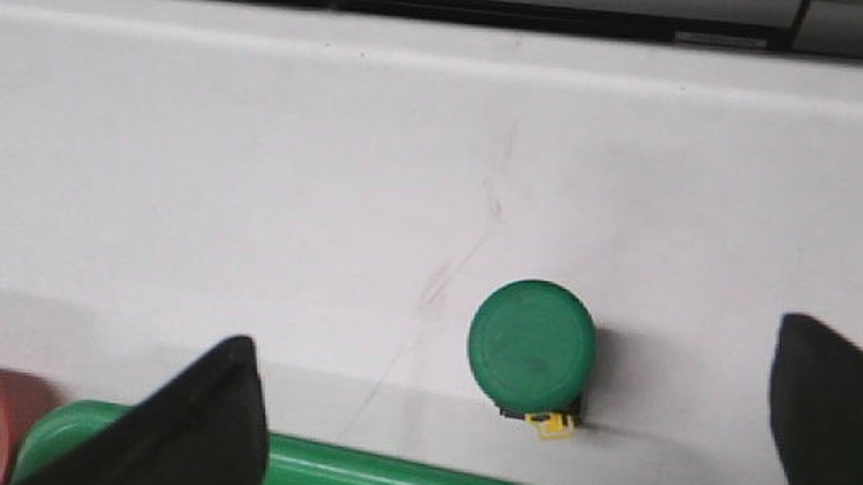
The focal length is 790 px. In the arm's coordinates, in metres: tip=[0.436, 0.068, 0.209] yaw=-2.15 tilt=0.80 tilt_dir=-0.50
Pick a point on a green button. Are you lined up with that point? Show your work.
Green button: at (534, 333)
Going straight down, the gripper lands at: (574, 477)
Offset right in the image: about -0.007 m
Offset up in the image: about 0.034 m
Image right, in the arm's axes = (cos(yaw), sin(yaw)) = (cos(-2.15), sin(-2.15)) = (-0.547, -0.837)
Image up, in the arm's axes = (-sin(yaw), cos(yaw)) = (0.837, -0.547)
Move = offset right * image right + offset up * image up = -0.007 * (-0.547, -0.837) + 0.034 * (0.837, -0.547) = (0.032, -0.013) m
Goal = tip + move = (0.436, 0.068) + (0.032, -0.013) = (0.468, 0.055) m
Length of the move = sqrt(0.032^2 + (-0.013)^2) = 0.035 m
Lined up (within 0.02 m)? 0.035 >= 0.02, so no
